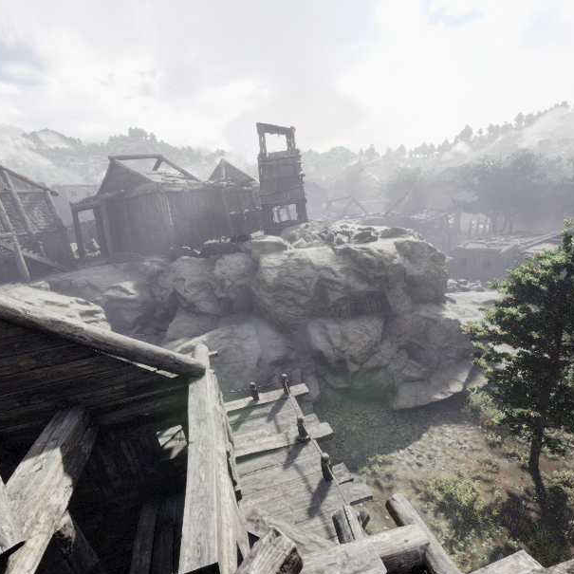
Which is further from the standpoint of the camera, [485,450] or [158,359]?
[485,450]

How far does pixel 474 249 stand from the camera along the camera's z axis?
1181 inches

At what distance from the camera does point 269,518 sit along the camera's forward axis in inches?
254

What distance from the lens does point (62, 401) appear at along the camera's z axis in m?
6.16

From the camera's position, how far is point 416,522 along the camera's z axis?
3.68 m

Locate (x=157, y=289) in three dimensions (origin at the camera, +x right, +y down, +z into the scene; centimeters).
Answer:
(-942, 20, 2214)

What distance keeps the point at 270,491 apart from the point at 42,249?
22.4 meters

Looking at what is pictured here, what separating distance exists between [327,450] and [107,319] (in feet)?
55.1

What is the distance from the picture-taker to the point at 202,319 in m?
19.2

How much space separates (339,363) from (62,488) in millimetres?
11074

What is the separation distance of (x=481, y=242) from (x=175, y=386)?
112 ft

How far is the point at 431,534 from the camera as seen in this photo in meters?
3.57

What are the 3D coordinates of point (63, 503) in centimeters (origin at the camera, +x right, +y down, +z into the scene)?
(-347, 335, 473)

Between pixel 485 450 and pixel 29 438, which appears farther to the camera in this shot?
pixel 485 450

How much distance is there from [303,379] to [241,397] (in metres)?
3.05

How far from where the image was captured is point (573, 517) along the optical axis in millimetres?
8595

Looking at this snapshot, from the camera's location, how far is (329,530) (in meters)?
6.23

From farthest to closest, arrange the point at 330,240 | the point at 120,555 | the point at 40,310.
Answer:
1. the point at 330,240
2. the point at 120,555
3. the point at 40,310

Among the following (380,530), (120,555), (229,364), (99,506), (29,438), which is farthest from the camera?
(229,364)

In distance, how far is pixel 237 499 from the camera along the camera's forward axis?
21.1 feet

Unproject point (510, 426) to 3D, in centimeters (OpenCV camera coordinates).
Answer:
(731, 455, 980)

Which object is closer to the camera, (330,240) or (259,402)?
(259,402)

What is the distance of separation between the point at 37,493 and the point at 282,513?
4.62m
